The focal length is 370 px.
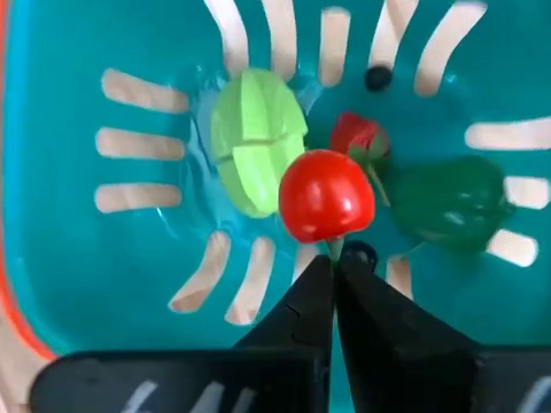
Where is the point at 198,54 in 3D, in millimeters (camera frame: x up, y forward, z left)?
(78, 195, 39)

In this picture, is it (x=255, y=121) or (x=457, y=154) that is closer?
(x=255, y=121)

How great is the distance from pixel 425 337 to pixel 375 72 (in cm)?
16.1

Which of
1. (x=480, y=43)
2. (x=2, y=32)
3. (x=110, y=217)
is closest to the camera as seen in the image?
(x=2, y=32)

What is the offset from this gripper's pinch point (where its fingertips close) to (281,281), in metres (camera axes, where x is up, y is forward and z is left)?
(-0.024, 0.103, 0.015)

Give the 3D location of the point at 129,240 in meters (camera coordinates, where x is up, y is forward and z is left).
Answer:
(-0.017, 0.187, 0.071)

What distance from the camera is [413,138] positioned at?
19.6cm

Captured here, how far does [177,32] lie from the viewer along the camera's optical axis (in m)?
0.18

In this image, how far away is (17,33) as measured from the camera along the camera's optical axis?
129mm

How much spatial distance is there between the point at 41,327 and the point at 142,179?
0.296 ft

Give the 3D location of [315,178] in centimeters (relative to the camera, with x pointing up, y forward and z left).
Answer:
(0.7, 9.9, -1.1)

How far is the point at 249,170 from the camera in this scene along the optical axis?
16.5 cm

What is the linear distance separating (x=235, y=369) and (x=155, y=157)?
0.19m

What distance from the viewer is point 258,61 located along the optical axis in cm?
20.2

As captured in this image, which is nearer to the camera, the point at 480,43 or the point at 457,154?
the point at 480,43

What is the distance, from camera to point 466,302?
18.0 cm

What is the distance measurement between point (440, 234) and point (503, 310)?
0.142 feet

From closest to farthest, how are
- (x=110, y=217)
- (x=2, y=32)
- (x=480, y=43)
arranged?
(x=2, y=32) < (x=480, y=43) < (x=110, y=217)

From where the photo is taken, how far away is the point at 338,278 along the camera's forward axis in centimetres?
9.0

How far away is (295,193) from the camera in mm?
101

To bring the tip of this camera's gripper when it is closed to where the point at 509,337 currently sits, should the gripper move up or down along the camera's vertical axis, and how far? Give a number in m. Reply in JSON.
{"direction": "down", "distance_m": 0.037}

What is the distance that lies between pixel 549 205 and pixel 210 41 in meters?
0.18

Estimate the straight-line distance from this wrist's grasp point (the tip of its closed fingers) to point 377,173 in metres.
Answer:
0.09

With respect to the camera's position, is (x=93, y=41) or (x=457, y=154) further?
(x=457, y=154)

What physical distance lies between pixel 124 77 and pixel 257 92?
6.3 centimetres

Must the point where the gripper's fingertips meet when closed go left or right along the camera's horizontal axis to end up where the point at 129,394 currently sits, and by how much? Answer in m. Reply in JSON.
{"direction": "left", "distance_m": 0.033}

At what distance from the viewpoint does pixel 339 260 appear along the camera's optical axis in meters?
0.10
